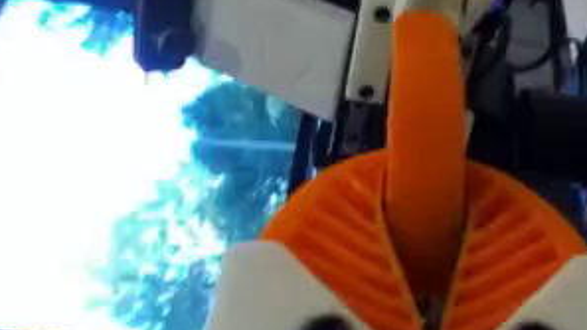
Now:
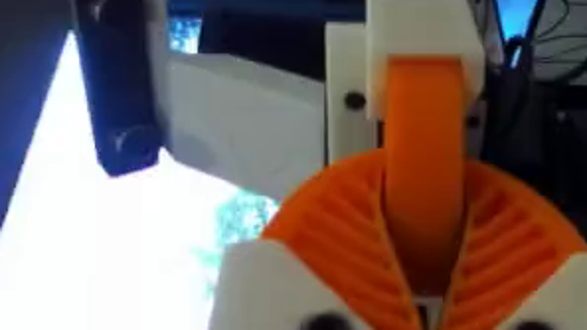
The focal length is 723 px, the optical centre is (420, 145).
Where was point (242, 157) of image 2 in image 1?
[267, 62]
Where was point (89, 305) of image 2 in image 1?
out of view
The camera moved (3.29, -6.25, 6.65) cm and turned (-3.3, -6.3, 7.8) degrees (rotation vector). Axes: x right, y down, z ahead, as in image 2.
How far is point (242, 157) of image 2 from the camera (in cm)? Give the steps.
Match in image 1: (267, 62)
Lens distortion: small
Corrected for the turn = (267, 62) rotated by (3.3, 6.3, -7.8) degrees = (335, 37)
Disparity in y = 37 - 157 = -120 px
Pixels from centre = 37 - 145 = -108 px
Depth = (focal length * move down - pixels from centre * move ahead) / disparity = (723 * (-6.25) - (-108) * 6.65) / (-120) = (-4518.75 - (-718.2)) / (-120) = -3800.55 / (-120) = 31.7 cm
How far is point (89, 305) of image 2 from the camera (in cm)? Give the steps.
Match in image 1: out of view, so can't triangulate
Depth ~ 248.8 cm
